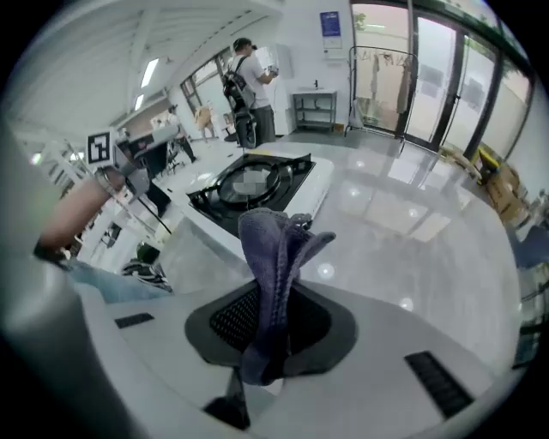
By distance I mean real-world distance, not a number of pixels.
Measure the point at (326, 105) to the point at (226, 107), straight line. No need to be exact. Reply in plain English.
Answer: The Euclidean distance from the point at (326, 105) to the point at (226, 107) measures 3.0 metres.
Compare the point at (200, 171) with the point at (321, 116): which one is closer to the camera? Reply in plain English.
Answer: When the point at (200, 171) and the point at (321, 116) are compared by distance to the camera, the closer is the point at (321, 116).
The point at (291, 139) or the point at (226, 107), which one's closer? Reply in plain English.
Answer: For the point at (226, 107) versus the point at (291, 139), closer to the camera is the point at (291, 139).
